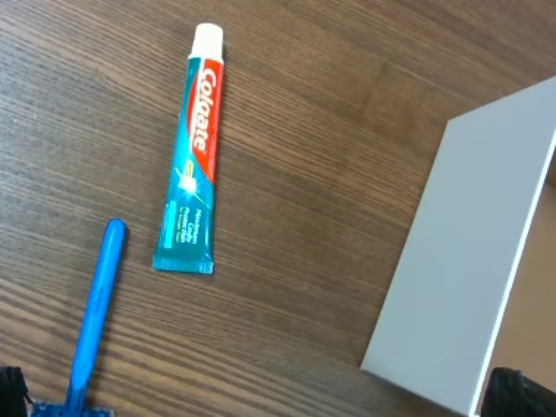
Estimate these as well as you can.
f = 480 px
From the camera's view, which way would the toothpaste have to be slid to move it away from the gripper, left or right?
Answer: left
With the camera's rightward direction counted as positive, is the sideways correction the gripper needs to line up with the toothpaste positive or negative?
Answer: negative
